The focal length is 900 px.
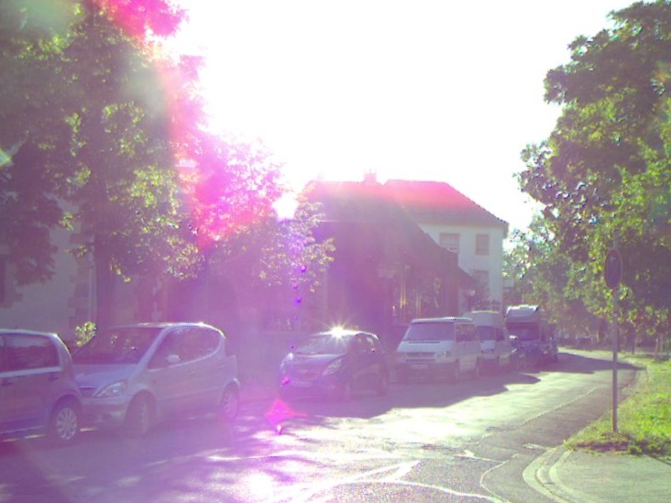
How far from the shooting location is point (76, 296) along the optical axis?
90.1 feet

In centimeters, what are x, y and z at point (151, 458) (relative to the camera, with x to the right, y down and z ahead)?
(-204, 221, 980)

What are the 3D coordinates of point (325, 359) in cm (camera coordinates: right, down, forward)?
(-22, 226, 1938)

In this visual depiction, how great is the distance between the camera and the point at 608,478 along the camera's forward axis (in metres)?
10.0

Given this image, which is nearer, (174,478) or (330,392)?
(174,478)

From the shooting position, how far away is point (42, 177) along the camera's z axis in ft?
64.1

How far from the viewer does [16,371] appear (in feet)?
34.6

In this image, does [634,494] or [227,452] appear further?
[227,452]

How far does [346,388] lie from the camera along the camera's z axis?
72.2 feet

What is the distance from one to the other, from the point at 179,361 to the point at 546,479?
5.97m

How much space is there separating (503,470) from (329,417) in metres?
5.10

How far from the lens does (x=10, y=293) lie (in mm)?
26992

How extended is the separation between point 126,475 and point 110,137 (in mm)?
13196

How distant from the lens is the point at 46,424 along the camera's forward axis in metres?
11.0

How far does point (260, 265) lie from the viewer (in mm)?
25468

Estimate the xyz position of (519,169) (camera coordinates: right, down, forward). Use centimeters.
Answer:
(907, -382, 4571)

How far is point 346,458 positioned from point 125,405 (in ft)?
11.6

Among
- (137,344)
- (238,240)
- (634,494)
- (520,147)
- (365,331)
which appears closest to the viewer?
(634,494)

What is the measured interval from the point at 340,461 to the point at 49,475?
3285mm

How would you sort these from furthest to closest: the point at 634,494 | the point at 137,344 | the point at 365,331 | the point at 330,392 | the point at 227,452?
the point at 365,331
the point at 330,392
the point at 137,344
the point at 227,452
the point at 634,494

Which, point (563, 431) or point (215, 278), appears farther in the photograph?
point (215, 278)

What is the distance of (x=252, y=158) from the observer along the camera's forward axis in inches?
1063

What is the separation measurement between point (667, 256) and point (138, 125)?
11828mm
